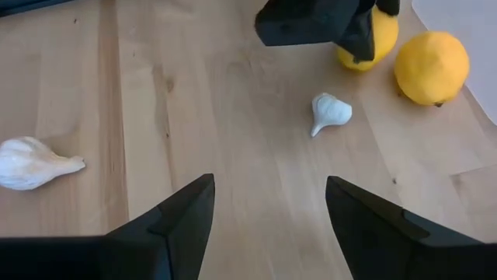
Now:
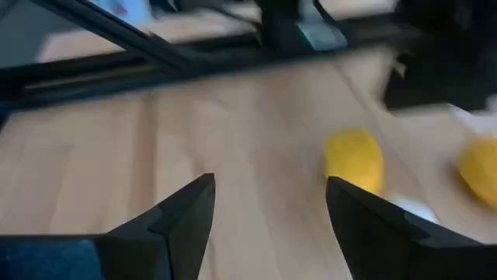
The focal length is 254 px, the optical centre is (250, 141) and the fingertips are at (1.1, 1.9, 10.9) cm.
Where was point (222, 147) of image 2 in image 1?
[181, 53]
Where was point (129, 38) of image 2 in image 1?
out of view
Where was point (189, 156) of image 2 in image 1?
[150, 62]
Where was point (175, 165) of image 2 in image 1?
[138, 71]
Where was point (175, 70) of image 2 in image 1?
out of view
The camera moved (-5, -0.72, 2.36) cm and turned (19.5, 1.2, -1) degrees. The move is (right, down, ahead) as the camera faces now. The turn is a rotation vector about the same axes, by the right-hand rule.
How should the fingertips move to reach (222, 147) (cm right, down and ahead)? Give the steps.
In image 1: (181, 53)
Lens distortion: small
Without the rotation = (181, 53) rotated by (-19.5, -1.2, 1) degrees = (180, 141)
Shift in x = 180 - 222 = -42 px
Pixels from centre = 180 - 250 = -70 px
Depth = (focal length · move right - pixels from centre · move ahead) / shift = (254 · (-5) - (-70) · 2.36) / (-42) = (-1270 - (-165.2)) / (-42) = -1104.8 / (-42) = 26.3 cm
Right of the camera = (x - centre x) · depth / focal length = (222 - 250) · 26.3 / 254 = -2.9 cm
Down from the camera = (y - centre y) · depth / focal length = (147 - 141) · 26.3 / 254 = 0.6 cm
Offset = (right, down, depth) - fingertips = (-2.9, 0.6, 26.3) - (1.1, 1.9, 10.9) = (-4.0, -1.3, 15.4) cm
Between the fingers? no
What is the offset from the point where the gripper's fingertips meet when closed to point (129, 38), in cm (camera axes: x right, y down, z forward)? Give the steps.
In image 1: out of view, so can't triangulate
Estimated depth ≈ 27.6 cm
Right of the camera ≈ -13.3 cm
Down from the camera ≈ -11.3 cm
Offset = (right, down, depth) - fingertips = (-13.3, -11.3, 27.6) - (1.1, 1.9, 10.9) = (-14.4, -13.2, 16.7) cm
Between the fingers? no
